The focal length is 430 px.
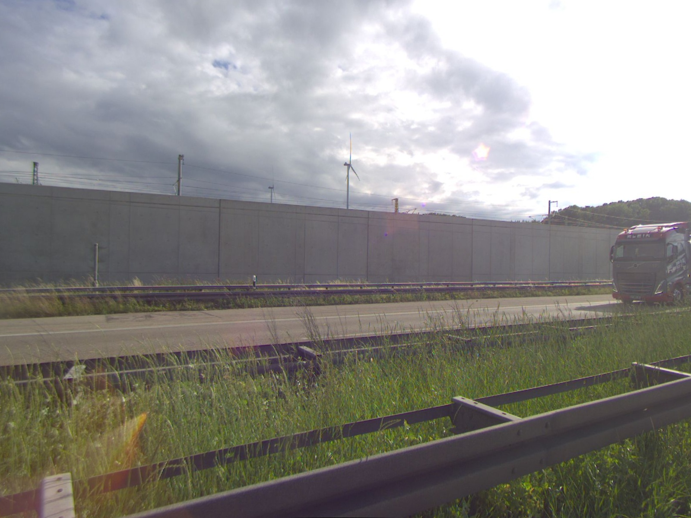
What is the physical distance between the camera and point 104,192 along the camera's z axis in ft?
69.5

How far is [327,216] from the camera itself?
2749 cm

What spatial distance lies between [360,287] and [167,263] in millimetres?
10354

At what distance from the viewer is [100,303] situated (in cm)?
1568

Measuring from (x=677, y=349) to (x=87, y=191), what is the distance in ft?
76.4

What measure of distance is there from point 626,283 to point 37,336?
25.1 meters

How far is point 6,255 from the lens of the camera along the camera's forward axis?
19.2 metres

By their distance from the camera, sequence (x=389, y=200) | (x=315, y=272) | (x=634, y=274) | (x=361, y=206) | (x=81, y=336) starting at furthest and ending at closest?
(x=389, y=200) → (x=361, y=206) → (x=315, y=272) → (x=634, y=274) → (x=81, y=336)

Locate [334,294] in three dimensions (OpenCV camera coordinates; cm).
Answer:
(-55, 168, 2083)

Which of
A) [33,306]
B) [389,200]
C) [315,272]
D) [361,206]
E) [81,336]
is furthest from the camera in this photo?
[389,200]

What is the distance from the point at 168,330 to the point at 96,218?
13881mm

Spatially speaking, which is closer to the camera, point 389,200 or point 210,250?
point 210,250

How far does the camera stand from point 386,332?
32.6 feet

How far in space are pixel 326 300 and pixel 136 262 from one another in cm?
1016

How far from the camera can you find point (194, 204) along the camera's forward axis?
23335mm

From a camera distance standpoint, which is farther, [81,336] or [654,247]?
[654,247]

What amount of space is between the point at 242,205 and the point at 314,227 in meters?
4.76

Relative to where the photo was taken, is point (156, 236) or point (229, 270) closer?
point (156, 236)

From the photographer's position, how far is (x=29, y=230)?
19629 mm

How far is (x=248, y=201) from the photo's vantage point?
81.6ft

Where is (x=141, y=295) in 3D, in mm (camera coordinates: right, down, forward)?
(-7943, 1360, 16514)

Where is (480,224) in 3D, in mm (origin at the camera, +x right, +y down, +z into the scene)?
(11081, -2694, 34801)

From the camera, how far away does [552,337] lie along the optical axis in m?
5.36
